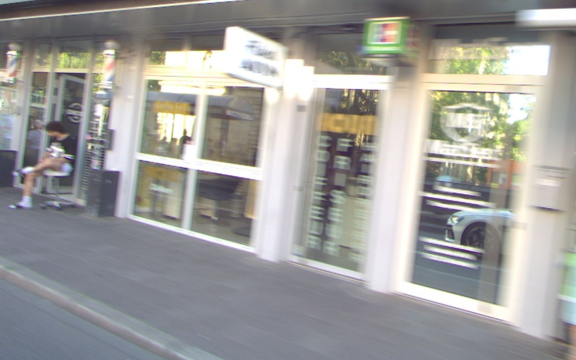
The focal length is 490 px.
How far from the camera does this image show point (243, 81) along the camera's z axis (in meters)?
5.84

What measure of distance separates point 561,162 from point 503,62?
1141 mm

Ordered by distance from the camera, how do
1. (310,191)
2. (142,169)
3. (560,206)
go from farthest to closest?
(142,169) → (310,191) → (560,206)

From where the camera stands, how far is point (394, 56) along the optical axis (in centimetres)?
477

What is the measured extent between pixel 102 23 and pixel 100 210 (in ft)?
9.27

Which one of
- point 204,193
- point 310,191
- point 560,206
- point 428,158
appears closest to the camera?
point 560,206

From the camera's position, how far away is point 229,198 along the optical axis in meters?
8.73

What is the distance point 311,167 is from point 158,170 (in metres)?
2.74

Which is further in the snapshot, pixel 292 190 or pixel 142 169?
pixel 142 169

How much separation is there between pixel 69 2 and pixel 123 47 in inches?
41.3

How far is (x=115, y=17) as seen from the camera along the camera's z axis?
310 inches

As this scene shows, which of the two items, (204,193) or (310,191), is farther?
(204,193)

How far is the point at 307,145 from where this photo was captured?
6.30m

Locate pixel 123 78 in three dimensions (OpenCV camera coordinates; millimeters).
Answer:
(-2715, -1639, 8534)

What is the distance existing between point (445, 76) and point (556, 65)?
1.12 meters

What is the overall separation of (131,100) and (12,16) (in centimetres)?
261

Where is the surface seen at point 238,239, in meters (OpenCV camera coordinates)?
(-0.74, 0.88, 7.70)

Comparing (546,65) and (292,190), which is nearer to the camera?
(546,65)

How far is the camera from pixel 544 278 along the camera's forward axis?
4347 millimetres

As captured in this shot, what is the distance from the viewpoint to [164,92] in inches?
342

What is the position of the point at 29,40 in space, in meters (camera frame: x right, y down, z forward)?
(-5.12, -2.70, 10.44)

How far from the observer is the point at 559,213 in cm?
429

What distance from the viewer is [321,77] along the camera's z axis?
6184mm
